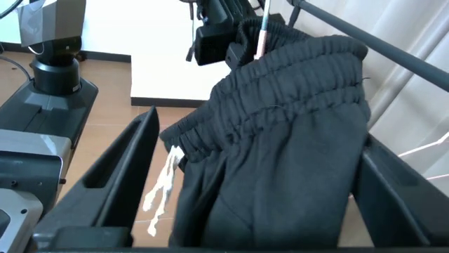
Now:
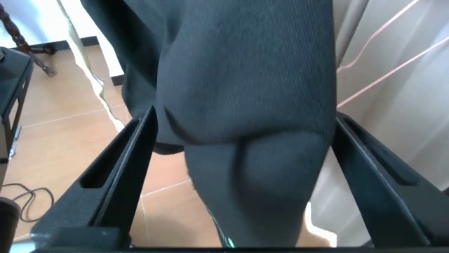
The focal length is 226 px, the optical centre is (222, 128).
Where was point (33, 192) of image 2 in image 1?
hidden
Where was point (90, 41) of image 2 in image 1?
[122, 58]
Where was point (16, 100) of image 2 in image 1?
[82, 126]
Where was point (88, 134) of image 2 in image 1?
[96, 146]
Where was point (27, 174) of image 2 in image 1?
hidden
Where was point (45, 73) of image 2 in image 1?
hidden
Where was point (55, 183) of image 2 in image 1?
hidden
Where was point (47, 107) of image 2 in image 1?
hidden
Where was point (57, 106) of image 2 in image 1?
hidden
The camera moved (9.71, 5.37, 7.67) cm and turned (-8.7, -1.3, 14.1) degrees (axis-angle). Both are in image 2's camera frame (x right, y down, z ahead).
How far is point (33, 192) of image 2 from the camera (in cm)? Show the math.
In image 1: hidden, so can't triangulate
Depth ≈ 124.4 cm
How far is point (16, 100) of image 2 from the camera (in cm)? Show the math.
In image 1: (82, 126)
Lens distortion: small
Without the rotation = (82, 126) rotated by (8.7, 1.3, -14.1) degrees = (88, 125)
Parallax in x = 88 - 16 = 72 px
Pixels from centre = 88 - 222 = -134 px
Depth = (focal length * move right - pixels from centre * move ahead) / parallax = (226 * 9.71 - (-134) * 7.67) / 72 = (2194.46 - (-1027.78)) / 72 = 3222.24 / 72 = 44.8 cm
